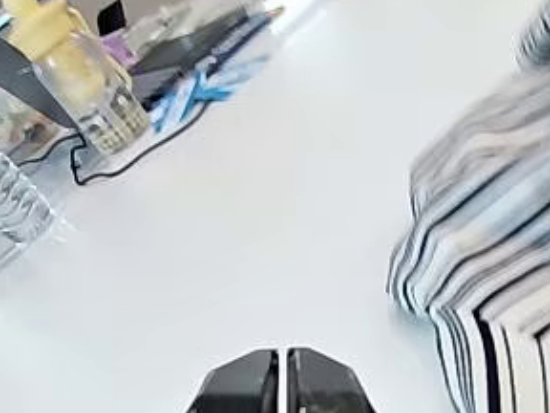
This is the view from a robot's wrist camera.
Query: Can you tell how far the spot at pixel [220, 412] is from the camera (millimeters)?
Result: 71 millimeters
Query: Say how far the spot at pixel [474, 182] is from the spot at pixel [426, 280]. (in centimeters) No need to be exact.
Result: 6 centimeters
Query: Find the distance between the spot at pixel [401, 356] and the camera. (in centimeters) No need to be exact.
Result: 22 centimeters
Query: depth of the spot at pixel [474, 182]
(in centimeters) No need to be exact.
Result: 26 centimeters
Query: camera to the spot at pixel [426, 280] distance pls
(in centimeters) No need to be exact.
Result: 24 centimeters
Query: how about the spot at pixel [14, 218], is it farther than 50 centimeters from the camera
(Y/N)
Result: Y
